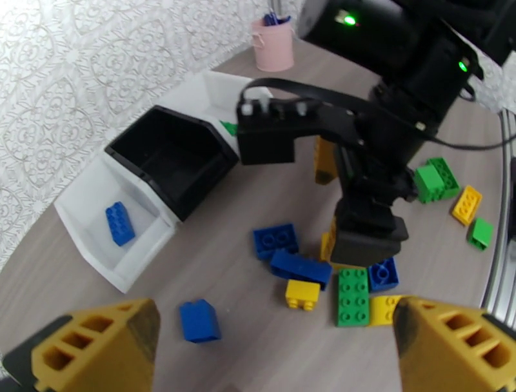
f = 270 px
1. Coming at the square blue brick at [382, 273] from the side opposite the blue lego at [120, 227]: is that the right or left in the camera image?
right
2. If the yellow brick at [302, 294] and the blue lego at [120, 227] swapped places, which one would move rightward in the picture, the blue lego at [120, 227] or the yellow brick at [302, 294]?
the blue lego
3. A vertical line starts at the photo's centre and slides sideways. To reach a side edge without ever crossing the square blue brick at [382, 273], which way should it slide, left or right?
left
